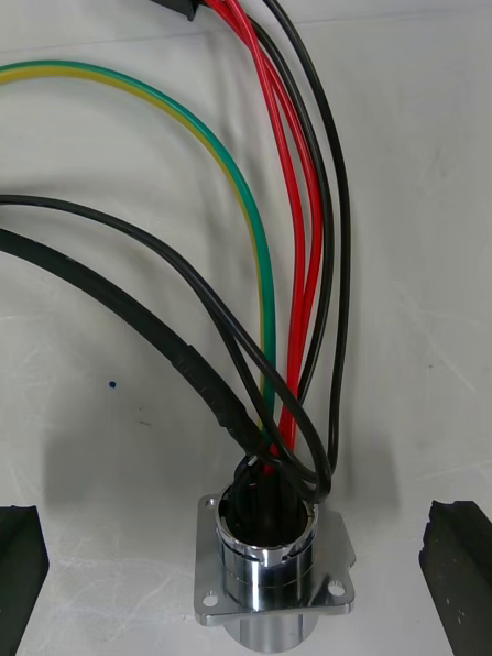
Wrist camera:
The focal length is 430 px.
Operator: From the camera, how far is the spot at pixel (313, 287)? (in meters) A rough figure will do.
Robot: The spot at pixel (313, 287) sits about 0.10 meters away.
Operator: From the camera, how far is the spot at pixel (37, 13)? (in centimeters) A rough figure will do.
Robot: Maybe 10 centimeters.
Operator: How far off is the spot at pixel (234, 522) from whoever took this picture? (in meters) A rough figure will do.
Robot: Estimated at 0.09 meters.
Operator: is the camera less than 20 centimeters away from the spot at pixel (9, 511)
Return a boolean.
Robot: True
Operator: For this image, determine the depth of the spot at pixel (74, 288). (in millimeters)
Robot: Maybe 104 millimeters.
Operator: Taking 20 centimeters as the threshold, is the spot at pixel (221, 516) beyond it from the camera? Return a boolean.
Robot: False
